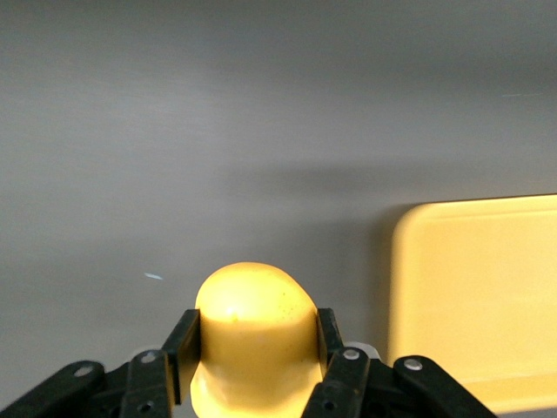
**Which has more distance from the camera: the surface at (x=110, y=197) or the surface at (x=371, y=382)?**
The surface at (x=110, y=197)

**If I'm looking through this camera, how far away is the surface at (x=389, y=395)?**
Roughly 10 cm

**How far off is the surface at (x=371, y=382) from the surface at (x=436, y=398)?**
Roughly 2 cm

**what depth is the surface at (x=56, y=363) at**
Roughly 37 cm

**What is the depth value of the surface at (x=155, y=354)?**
Roughly 12 cm

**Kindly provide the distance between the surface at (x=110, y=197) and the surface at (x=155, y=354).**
Roughly 25 cm

